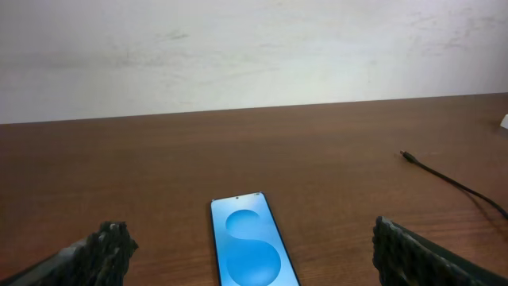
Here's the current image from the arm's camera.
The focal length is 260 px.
lateral/vertical alignment correction for the phone at (x=248, y=246)
Round it. Tell me briefly. That's 0 inches to the left and 6 inches down.
Determine the axial distance between the fingertips and the phone at (x=248, y=246). Round it. Tell me briefly. Around 5 inches forward.
